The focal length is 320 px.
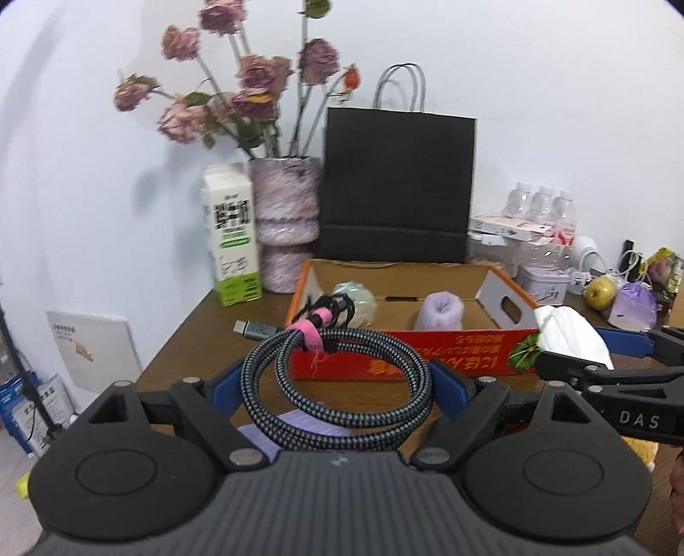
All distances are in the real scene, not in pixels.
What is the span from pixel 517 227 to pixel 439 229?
5.64 inches

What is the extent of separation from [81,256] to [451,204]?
93.6cm

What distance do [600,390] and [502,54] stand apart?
69.2cm

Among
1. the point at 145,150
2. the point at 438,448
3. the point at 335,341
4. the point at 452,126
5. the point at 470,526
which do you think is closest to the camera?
the point at 470,526

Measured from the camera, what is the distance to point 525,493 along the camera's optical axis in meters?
0.042

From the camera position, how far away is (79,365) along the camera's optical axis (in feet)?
2.685

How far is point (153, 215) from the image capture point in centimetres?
63.7

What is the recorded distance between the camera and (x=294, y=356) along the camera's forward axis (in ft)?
1.098

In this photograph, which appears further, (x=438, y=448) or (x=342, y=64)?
(x=342, y=64)

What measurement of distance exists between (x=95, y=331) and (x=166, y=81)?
736 mm

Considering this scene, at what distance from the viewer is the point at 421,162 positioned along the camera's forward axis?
0.483 metres

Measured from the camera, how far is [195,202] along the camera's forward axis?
625 mm

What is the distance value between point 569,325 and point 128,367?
1.049 meters

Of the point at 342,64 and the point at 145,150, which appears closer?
the point at 342,64

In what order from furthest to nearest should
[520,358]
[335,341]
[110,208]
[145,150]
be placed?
[110,208] > [145,150] > [520,358] > [335,341]

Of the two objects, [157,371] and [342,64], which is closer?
[157,371]

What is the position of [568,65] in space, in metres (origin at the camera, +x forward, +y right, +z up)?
(0.462, 0.532, 0.515)

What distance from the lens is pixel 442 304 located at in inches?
16.61

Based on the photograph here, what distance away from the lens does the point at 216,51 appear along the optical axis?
0.496 m

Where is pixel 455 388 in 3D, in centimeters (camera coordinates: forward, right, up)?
(11.0, 4.3, -3.9)

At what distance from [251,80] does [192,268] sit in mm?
466

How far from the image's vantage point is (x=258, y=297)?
55.3 centimetres

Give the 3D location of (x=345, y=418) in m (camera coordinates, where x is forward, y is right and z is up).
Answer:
(0.108, 0.002, -0.048)
